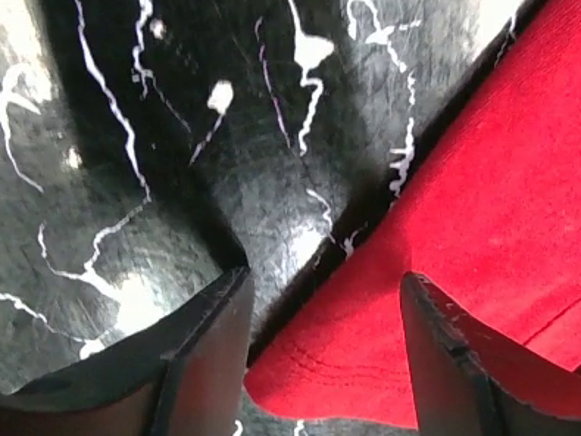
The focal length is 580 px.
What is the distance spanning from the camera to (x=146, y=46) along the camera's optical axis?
0.11 m

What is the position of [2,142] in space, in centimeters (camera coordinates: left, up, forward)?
(5.6, 1.5, 11.6)

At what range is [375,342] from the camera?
0.551ft

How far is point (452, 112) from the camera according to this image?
0.437 feet

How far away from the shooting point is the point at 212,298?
0.12 meters

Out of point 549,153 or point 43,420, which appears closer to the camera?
point 43,420

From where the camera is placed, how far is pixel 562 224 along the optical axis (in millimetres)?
152

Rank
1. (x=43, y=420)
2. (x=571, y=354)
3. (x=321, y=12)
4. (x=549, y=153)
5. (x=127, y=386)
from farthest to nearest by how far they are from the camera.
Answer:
(x=571, y=354)
(x=549, y=153)
(x=321, y=12)
(x=127, y=386)
(x=43, y=420)

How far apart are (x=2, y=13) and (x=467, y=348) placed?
97mm

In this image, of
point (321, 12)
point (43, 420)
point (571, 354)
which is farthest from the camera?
point (571, 354)

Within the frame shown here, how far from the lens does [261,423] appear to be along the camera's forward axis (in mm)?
196

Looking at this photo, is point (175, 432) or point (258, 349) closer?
point (175, 432)

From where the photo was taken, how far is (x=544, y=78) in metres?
0.12

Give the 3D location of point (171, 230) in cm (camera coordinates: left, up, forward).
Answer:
(2.8, -0.3, 13.7)

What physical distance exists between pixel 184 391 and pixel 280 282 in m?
0.07

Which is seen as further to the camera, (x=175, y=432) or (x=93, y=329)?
(x=93, y=329)

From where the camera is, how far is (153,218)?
5.28 inches

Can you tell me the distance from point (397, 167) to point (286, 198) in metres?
0.03

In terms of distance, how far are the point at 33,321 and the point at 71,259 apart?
22mm

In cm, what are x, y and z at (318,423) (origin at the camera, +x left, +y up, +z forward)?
(-1.0, -7.3, 20.4)

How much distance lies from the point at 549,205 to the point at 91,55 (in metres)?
0.12

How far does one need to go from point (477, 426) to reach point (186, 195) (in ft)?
0.28

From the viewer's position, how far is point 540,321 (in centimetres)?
17.7
